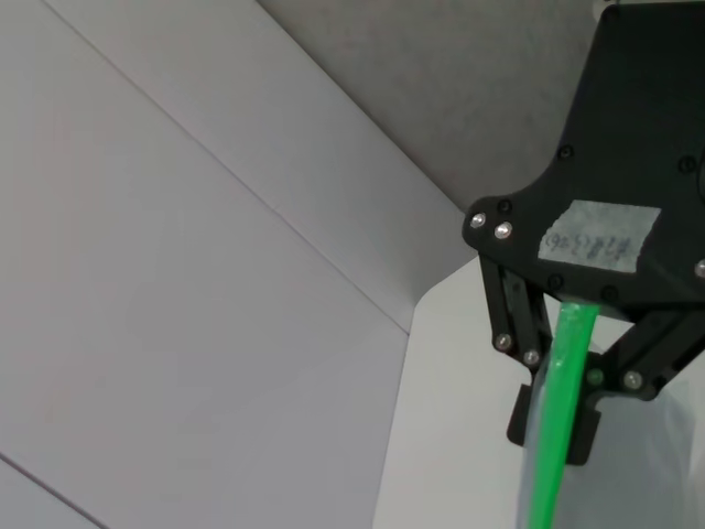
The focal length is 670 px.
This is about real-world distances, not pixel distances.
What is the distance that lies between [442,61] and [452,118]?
0.077 meters

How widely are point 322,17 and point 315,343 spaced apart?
43.4 cm

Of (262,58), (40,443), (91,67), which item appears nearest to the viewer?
(40,443)

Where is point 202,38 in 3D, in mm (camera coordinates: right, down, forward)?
(-141, -226, 665)

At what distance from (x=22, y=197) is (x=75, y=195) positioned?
0.039 meters

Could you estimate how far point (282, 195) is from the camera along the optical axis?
2.126 ft

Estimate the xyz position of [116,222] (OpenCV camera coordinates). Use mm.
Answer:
(-168, -33, 496)

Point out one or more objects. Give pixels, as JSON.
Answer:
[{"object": "bag", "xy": [633, 473]}, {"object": "strip", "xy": [573, 342]}]

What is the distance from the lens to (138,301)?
1.574 ft

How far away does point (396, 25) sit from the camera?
80.9 centimetres

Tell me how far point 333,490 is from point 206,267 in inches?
8.07

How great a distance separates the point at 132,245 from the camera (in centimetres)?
49.8

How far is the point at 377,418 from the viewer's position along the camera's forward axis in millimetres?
615

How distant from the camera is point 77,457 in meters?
0.402

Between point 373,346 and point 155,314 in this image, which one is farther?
point 373,346

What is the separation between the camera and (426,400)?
57.9 centimetres

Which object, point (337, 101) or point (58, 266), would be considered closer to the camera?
point (58, 266)

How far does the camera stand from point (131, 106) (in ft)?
1.836
